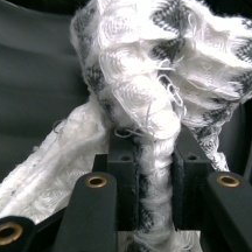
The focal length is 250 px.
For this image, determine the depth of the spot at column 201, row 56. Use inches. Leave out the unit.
3.6
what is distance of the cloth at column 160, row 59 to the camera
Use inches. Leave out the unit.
3.5
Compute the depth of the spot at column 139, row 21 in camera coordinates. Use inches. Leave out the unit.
3.3
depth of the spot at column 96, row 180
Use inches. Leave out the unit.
2.9
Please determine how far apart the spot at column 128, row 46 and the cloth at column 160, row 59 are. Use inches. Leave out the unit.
0.5
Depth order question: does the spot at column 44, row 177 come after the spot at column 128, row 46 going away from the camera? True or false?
True.
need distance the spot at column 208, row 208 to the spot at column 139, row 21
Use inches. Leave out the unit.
2.4
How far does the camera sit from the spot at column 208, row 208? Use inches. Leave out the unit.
2.8
